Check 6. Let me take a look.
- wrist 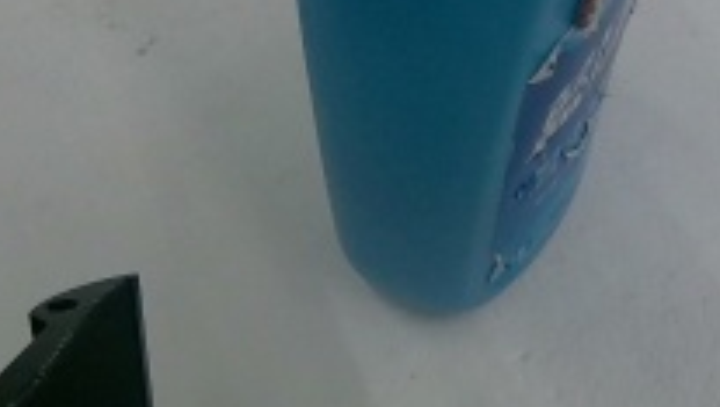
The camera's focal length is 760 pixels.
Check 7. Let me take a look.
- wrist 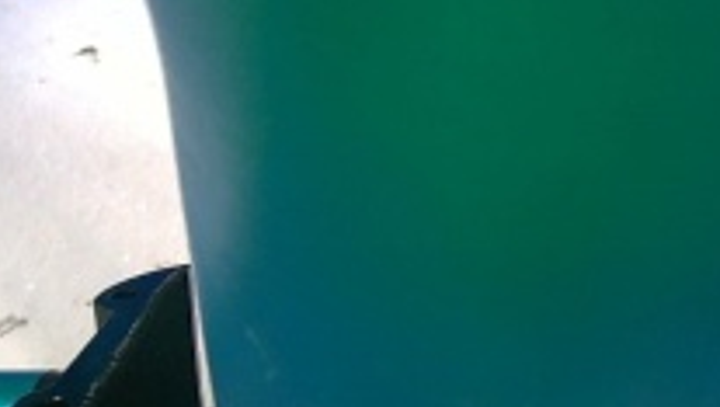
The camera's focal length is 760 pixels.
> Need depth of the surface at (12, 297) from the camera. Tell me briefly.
It's about 21.1 cm away.
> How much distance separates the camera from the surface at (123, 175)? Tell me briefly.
Maybe 25.3 cm.
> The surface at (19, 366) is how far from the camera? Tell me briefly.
It's roughly 19.3 cm from the lens.
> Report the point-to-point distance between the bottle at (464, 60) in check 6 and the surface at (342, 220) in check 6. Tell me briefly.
That's roughly 6.3 cm.
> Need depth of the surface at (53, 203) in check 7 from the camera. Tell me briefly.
24.2 cm.
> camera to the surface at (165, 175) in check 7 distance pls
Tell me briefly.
Roughly 25.3 cm.
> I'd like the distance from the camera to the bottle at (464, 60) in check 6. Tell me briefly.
Depth: 10.5 cm.
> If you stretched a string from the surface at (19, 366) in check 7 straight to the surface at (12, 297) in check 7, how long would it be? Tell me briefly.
Around 2.6 cm.
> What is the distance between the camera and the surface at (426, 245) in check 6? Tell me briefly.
Roughly 14.9 cm.
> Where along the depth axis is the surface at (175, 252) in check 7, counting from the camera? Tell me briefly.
Depth: 22.5 cm.
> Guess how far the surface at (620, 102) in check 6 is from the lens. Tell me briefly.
21.6 cm, roughly.
